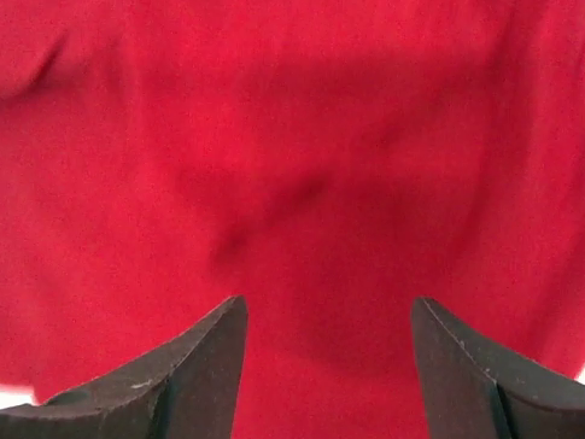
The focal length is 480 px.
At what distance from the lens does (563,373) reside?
0.611ft

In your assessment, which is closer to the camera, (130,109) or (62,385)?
(130,109)

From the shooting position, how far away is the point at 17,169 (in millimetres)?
286

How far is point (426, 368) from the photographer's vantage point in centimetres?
11.8

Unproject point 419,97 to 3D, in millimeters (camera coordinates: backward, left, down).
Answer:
(-195, -53, -51)

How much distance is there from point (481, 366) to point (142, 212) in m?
0.207

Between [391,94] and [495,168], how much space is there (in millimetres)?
53

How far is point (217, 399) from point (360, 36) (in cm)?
15.7

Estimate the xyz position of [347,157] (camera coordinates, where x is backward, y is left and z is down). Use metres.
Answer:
(-0.211, -0.025, -0.027)

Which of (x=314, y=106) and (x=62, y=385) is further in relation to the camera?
(x=62, y=385)

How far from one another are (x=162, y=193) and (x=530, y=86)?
178 mm

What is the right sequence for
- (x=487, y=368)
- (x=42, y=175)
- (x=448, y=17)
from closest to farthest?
(x=487, y=368) → (x=448, y=17) → (x=42, y=175)

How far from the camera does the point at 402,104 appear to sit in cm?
19.8

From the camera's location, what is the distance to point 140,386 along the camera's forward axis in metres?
0.082

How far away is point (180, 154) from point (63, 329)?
5.55 inches

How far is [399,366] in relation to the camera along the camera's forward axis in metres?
0.213

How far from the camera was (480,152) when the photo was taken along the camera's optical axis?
0.188 metres

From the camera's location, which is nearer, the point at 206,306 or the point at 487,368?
the point at 487,368

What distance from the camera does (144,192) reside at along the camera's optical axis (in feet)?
0.829

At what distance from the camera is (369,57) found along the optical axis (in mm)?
200

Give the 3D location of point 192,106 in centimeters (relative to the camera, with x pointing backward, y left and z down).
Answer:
(-23.4, 4.8, -5.4)

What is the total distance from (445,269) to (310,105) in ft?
0.307

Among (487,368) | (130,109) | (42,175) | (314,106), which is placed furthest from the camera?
(42,175)
